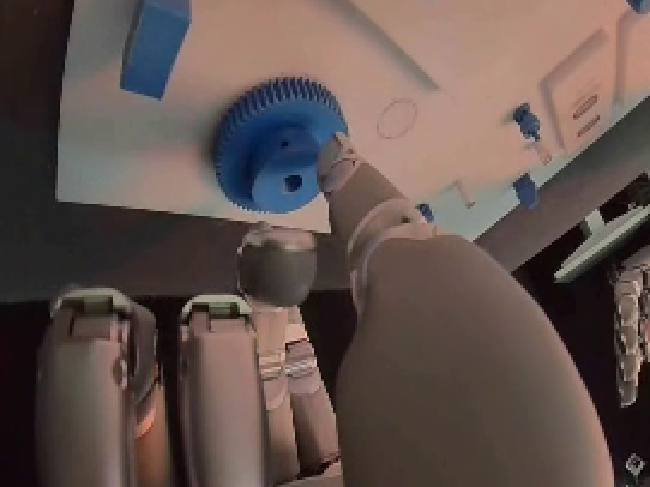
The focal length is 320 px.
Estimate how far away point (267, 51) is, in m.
0.10
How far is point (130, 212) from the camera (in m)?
0.13
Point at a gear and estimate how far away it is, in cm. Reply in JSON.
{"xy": [274, 145], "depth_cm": 11.5}
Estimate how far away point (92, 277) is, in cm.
15.1
